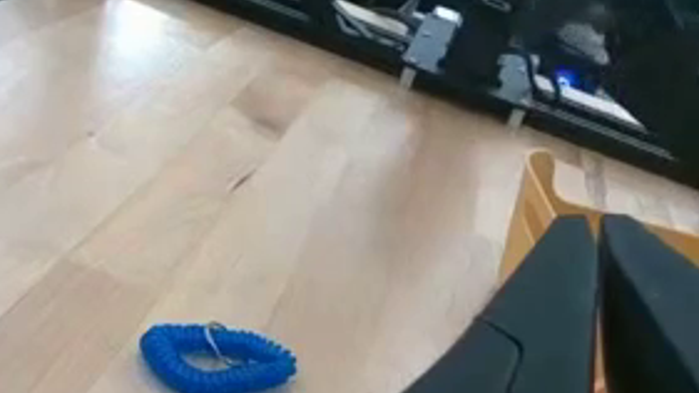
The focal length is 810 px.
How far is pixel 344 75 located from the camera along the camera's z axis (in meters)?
0.75

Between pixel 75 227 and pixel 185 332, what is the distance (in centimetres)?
9.7

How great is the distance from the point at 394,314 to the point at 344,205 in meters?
0.11

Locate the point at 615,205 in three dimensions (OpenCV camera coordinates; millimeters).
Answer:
(229, 8, 671)

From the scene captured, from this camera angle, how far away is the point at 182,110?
58.5cm

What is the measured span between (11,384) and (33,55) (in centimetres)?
32.5

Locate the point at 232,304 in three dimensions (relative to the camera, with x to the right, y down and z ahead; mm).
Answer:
(-53, 50, 407)

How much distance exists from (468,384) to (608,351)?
0.106 ft

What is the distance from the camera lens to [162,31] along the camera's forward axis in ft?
2.34

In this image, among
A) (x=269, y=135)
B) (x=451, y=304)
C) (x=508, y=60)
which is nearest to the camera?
(x=451, y=304)

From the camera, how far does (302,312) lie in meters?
0.42

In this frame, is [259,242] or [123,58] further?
[123,58]

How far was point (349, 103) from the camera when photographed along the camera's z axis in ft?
2.28

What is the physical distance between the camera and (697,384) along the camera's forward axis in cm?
6.2

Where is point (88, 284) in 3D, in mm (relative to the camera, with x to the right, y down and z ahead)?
(-113, 38, 394)

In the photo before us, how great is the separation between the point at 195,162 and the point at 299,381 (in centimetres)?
19.8

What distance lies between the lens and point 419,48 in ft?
2.54

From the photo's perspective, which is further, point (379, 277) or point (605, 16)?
point (379, 277)

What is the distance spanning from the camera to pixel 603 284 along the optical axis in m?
0.09

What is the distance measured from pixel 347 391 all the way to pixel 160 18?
18.46 inches

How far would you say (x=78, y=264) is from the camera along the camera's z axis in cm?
40.4

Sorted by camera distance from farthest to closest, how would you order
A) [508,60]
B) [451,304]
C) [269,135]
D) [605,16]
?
1. [508,60]
2. [269,135]
3. [451,304]
4. [605,16]

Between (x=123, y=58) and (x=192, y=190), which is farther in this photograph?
(x=123, y=58)
